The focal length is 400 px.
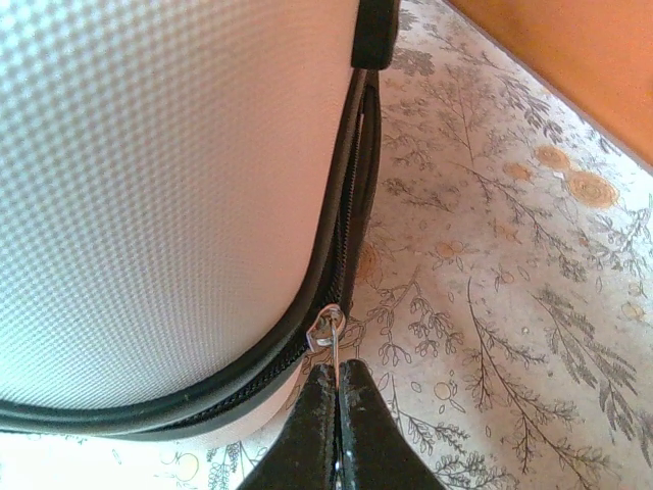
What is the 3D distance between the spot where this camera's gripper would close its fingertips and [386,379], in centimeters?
12.3

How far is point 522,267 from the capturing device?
0.839 feet

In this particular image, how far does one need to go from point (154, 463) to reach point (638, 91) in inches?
17.95

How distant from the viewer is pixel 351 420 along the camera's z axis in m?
0.07

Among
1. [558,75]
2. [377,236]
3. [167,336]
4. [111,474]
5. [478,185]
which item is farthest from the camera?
[558,75]

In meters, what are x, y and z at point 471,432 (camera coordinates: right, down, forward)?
(0.071, 0.091, 0.195)

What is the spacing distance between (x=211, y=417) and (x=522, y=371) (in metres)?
0.18

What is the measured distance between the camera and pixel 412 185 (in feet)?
0.97

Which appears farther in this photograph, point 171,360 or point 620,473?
point 620,473

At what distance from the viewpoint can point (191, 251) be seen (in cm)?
6.2

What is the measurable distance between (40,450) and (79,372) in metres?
0.16

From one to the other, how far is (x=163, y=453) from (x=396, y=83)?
0.35 metres

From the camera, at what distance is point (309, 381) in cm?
8.1

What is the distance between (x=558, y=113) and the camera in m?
0.36

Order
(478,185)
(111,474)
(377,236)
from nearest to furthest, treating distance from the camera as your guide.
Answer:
(111,474) < (377,236) < (478,185)

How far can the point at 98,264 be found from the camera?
56 mm

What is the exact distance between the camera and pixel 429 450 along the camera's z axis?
0.19 m

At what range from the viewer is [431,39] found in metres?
0.44

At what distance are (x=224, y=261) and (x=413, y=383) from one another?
0.17m

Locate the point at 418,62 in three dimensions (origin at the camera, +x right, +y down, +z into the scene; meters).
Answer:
(0.093, -0.191, 0.405)

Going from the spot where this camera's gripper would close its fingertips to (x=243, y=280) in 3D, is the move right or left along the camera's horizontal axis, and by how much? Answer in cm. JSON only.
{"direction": "left", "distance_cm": 1.7}

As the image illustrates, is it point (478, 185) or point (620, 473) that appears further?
point (478, 185)

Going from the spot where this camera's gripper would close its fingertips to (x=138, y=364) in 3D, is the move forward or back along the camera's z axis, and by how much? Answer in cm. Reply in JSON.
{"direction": "back", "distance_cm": 2.4}

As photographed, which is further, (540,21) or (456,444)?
(540,21)

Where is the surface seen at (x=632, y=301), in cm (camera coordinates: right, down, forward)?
(18.9, 3.3, 24.4)

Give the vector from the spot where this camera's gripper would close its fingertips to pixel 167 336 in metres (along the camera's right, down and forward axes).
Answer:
(-0.030, -0.017, -0.026)

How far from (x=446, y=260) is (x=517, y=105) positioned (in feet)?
0.67
